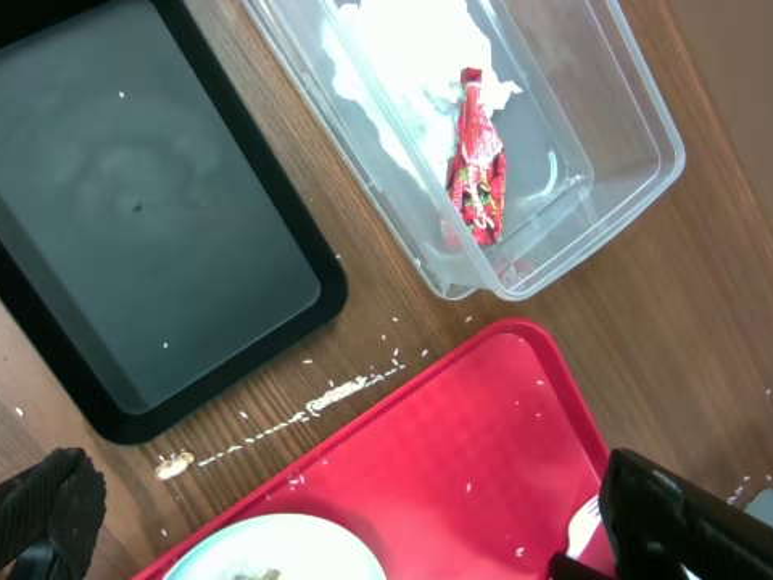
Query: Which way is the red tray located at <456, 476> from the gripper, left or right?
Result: right
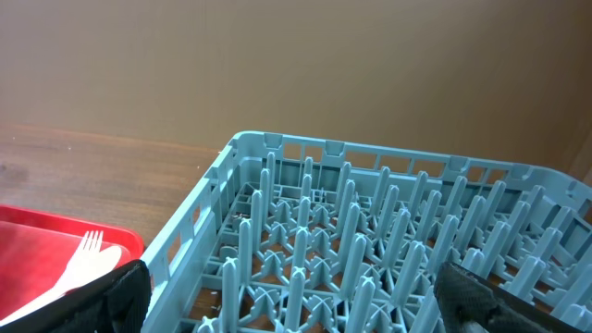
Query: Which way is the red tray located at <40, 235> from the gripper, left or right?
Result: left
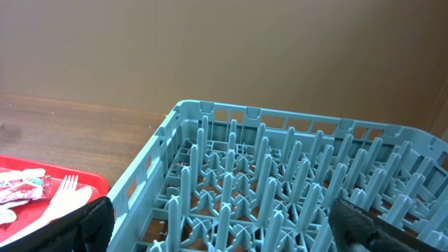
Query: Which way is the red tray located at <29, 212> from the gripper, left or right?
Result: left
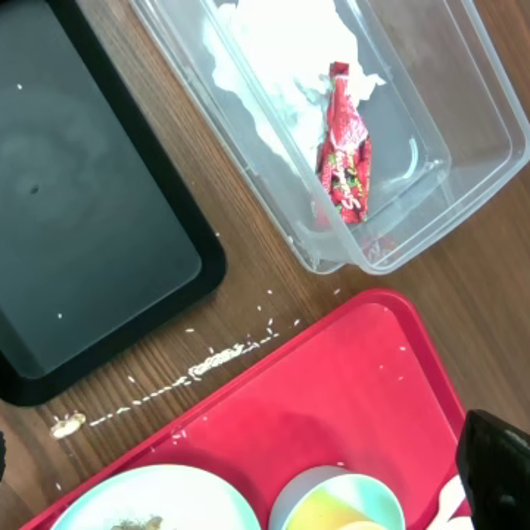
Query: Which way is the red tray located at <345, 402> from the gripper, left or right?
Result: right
